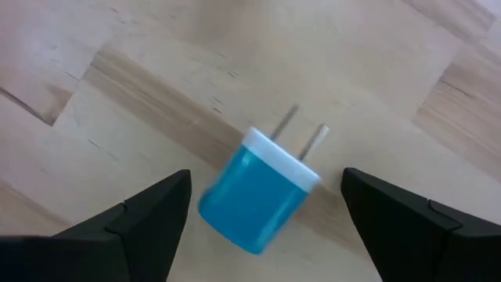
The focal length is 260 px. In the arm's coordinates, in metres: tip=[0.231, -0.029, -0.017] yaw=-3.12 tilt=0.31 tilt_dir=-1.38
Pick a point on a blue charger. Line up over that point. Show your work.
Blue charger: pixel (254, 197)
Going straight down, the gripper lands at: (274, 182)
Offset right in the picture: about -0.008 m
Offset up in the picture: about -0.002 m
Picture right, in the arm's axes = (cos(yaw), sin(yaw)) = (cos(-3.12), sin(-3.12)) = (-1.000, -0.022)
Picture up, in the arm's axes = (-sin(yaw), cos(yaw)) = (0.022, -1.000)
Move = offset right * picture right + offset up * picture up = -0.008 * (-1.000, -0.022) + (-0.002) * (0.022, -1.000) = (0.008, 0.002) m
Goal = tip + move = (0.231, -0.029) + (0.008, 0.002) = (0.239, -0.027) m
Distance to move = sqrt(0.008^2 + 0.002^2) = 0.008 m
Lined up already (within 0.02 m)? 0.008 < 0.02, so yes
